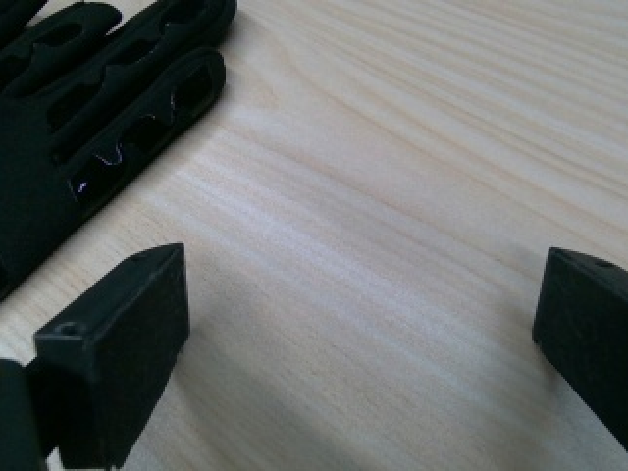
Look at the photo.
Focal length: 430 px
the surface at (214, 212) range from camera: 11.9 centimetres
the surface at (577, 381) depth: 7.4 centimetres
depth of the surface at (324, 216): 11.8 centimetres
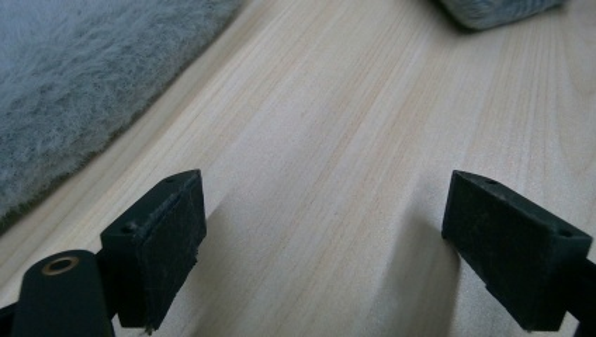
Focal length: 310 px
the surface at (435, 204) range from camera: 11.1 centimetres
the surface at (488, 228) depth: 7.6 centimetres
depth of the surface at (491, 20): 14.7 centimetres
